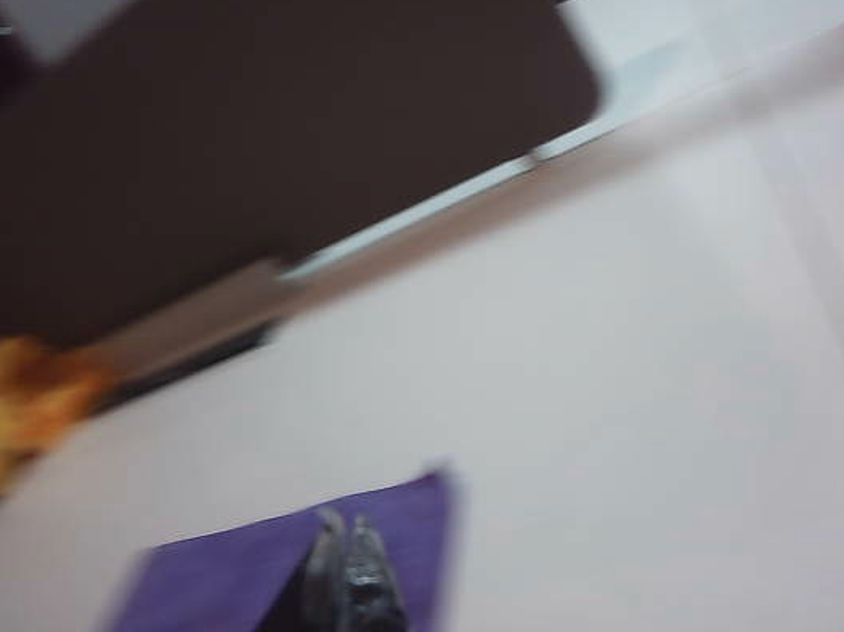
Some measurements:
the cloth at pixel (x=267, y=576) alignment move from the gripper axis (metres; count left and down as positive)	(0.086, 0.318)
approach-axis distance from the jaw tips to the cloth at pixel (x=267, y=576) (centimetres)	20.7
